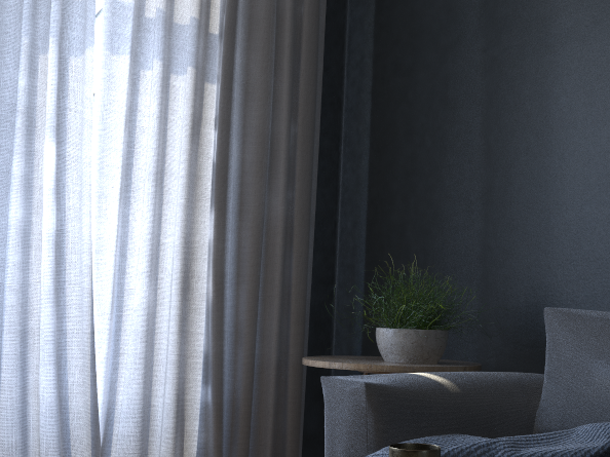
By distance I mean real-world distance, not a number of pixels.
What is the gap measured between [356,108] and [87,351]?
5.14 ft

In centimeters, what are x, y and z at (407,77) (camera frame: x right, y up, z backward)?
(42, 61, -367)

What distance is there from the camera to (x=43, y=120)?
300 cm

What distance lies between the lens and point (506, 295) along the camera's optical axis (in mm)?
3125

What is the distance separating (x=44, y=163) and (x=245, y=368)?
102 cm

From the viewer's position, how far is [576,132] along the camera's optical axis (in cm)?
293

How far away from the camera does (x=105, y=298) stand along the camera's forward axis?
10.4ft

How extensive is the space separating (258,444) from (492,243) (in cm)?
116

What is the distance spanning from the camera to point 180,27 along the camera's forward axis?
3.32 meters

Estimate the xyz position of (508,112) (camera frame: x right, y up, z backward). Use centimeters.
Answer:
(73, 41, -319)

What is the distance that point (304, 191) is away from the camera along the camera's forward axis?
3.60 m

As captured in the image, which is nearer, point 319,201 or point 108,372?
point 108,372

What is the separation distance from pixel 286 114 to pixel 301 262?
1.90ft

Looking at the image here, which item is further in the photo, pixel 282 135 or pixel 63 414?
pixel 282 135

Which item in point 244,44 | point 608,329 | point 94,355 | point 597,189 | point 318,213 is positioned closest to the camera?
point 608,329

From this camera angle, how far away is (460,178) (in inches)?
132

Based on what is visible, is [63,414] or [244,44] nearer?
[63,414]

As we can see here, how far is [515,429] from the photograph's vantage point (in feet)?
8.27

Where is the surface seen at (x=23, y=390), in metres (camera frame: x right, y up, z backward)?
(-0.87, -0.50, -2.92)

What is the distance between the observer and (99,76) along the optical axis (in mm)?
3195

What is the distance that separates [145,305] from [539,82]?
1573 mm

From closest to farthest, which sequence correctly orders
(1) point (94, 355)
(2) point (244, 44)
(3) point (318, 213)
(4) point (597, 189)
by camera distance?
(4) point (597, 189) → (1) point (94, 355) → (2) point (244, 44) → (3) point (318, 213)

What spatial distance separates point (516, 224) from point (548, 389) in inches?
30.5
